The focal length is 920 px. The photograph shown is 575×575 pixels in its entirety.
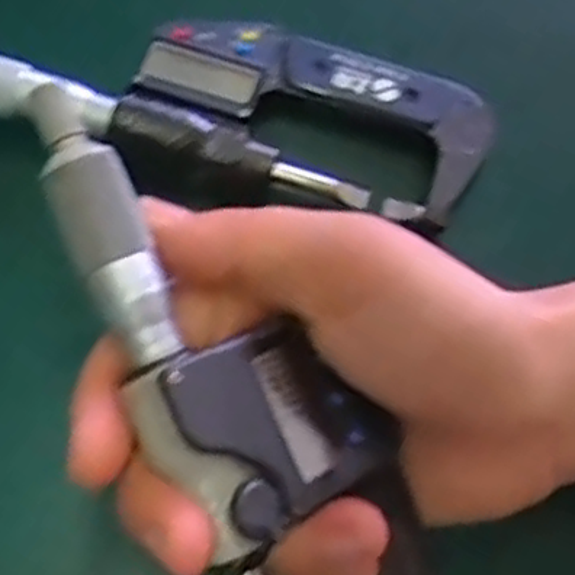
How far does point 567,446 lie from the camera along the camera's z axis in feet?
0.719

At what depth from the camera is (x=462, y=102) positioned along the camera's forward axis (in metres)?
0.295

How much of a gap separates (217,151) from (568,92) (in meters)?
0.217

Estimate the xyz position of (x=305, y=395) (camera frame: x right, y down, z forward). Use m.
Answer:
(0.004, 0.025, 0.213)

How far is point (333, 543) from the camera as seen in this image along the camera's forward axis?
201 millimetres

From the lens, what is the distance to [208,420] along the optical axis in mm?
193

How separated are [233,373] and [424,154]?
0.124m

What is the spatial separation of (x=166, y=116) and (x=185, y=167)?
0.053 ft

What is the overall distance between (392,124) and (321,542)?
0.460ft

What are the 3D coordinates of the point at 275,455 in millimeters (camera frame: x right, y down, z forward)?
(-3, 36, 201)

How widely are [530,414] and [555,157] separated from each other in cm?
28.8

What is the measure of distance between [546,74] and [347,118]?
0.164m

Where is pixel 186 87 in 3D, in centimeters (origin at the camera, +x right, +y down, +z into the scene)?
(-3.1, -6.1, 27.9)

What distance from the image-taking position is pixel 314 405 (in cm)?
21.4

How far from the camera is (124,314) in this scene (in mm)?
200

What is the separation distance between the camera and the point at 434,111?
29.0 centimetres

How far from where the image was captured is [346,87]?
0.289 metres

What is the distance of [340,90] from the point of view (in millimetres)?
288

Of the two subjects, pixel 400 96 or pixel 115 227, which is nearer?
pixel 115 227
